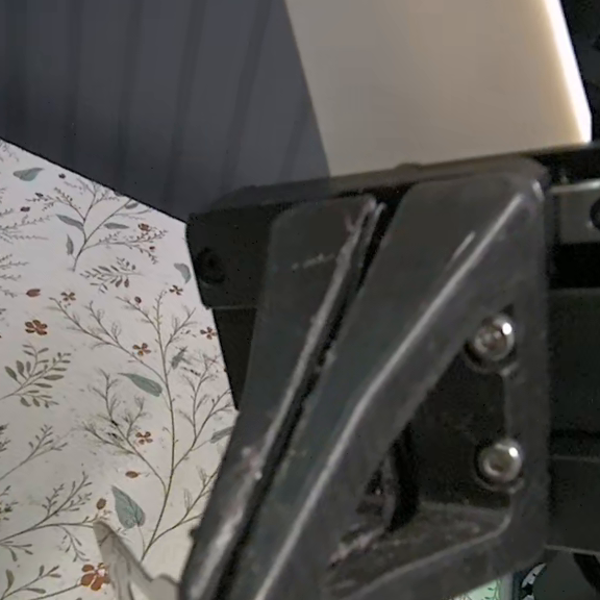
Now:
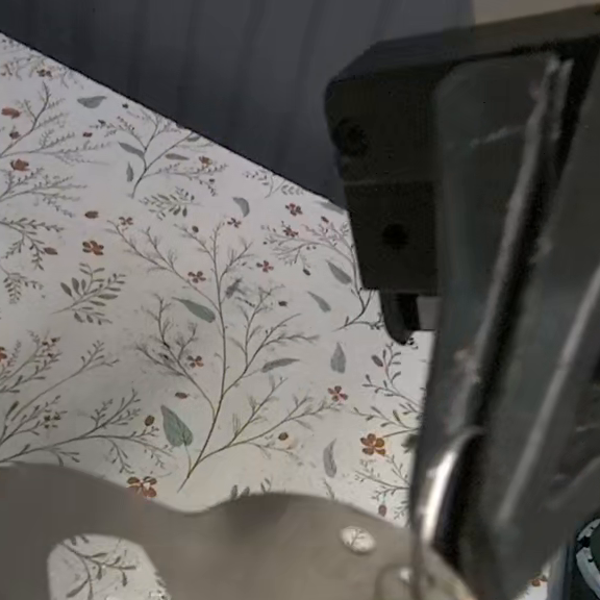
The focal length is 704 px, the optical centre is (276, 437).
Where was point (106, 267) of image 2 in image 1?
[50, 346]
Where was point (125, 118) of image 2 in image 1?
[62, 189]
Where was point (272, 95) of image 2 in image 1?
[207, 159]
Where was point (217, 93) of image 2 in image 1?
[152, 158]
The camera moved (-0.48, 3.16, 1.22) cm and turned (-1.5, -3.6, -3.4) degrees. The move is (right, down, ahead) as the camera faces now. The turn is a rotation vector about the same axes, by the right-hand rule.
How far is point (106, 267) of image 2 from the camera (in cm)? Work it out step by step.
In image 1: (50, 346)
Lens distortion: small, but non-square pixels can throw off triangulation
Estimated depth ≈ 51.7 cm
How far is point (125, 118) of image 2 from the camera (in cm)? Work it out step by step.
In image 1: (62, 189)
Lens distortion: small, but non-square pixels can throw off triangulation
Estimated depth ≈ 65.0 cm
